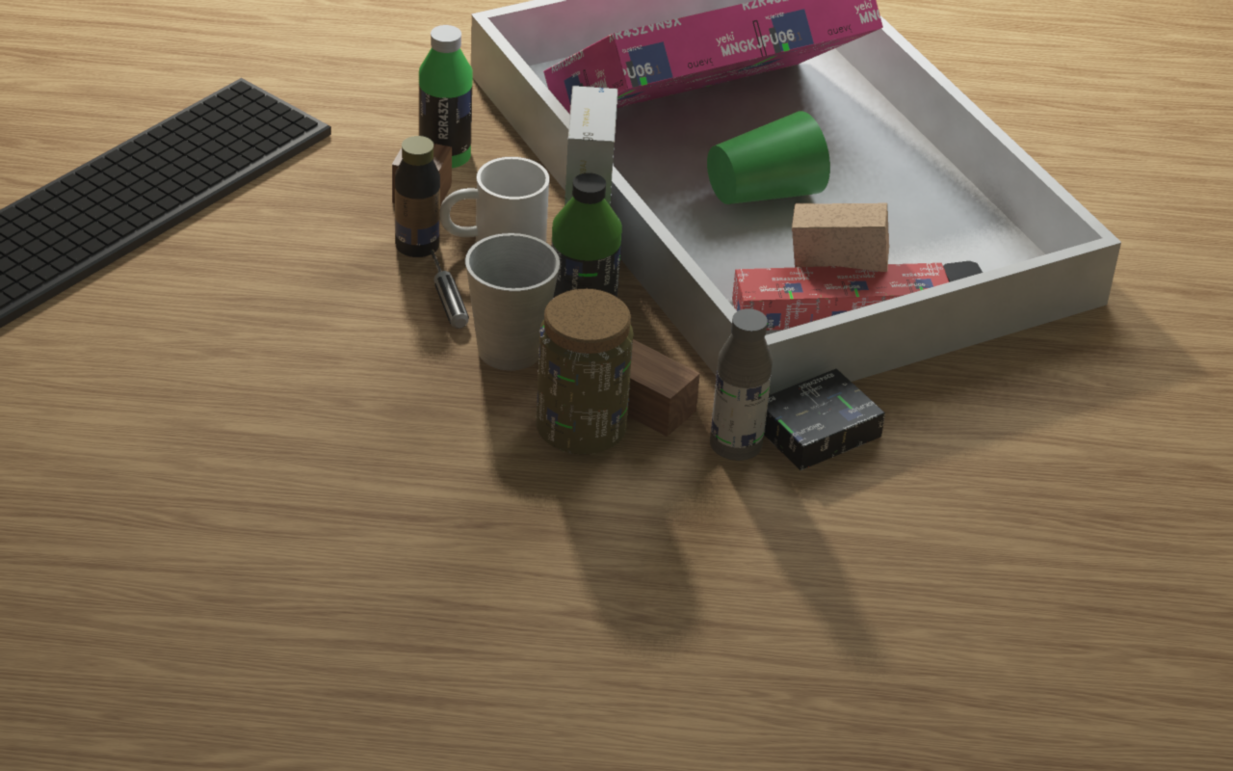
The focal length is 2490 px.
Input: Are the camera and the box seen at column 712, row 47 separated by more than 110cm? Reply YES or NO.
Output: YES.
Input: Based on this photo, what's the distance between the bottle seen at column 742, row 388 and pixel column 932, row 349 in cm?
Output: Estimated: 26cm.
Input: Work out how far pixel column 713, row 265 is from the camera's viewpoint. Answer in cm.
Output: 241cm.
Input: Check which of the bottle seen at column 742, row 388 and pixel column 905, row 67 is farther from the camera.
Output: Pixel column 905, row 67 is more distant.
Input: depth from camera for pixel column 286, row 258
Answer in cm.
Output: Somewhere near 239cm.
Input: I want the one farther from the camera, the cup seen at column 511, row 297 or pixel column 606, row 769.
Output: The cup seen at column 511, row 297, it's more distant.
